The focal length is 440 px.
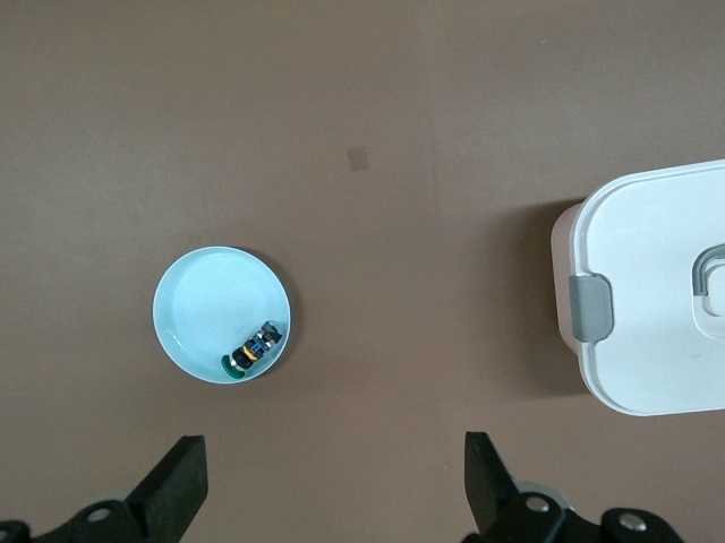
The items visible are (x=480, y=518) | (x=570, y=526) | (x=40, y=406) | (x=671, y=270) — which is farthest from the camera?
(x=40, y=406)

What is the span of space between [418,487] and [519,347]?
239 millimetres

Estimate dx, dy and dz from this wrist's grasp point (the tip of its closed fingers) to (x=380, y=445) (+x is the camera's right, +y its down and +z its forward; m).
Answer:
(0.030, 0.171, 0.440)

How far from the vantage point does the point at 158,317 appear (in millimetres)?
587

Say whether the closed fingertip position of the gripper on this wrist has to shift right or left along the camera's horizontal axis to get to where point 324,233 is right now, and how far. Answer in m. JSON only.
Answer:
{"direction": "left", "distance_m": 0.044}

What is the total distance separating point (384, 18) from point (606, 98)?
290 mm

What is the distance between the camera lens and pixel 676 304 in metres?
0.41

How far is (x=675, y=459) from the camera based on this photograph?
0.58 m

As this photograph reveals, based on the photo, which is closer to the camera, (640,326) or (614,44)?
(640,326)

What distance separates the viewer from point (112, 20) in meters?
0.56

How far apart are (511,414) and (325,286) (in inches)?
11.92

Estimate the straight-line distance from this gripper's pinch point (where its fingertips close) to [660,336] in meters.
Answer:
0.38

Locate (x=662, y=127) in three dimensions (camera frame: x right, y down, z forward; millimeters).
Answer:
(363, -183, 534)

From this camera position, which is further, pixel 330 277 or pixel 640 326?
pixel 330 277

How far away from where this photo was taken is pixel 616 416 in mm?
579

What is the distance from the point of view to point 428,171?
1.825 ft

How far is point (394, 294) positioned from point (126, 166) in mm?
394

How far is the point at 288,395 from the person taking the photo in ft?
1.98

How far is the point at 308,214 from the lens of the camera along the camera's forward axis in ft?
1.88

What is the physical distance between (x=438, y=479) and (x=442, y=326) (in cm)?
21.7

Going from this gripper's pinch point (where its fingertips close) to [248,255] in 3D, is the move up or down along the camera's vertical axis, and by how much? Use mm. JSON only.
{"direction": "up", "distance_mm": 89}

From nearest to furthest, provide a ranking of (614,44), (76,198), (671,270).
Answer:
(671,270)
(614,44)
(76,198)

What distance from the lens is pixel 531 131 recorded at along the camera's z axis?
543 millimetres

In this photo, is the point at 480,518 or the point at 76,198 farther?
the point at 76,198

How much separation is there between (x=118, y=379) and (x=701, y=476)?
0.81 meters

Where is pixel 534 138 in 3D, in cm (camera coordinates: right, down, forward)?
(20.9, -17.2, 54.4)

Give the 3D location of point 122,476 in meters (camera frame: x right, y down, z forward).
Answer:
(-0.354, 0.292, 0.633)
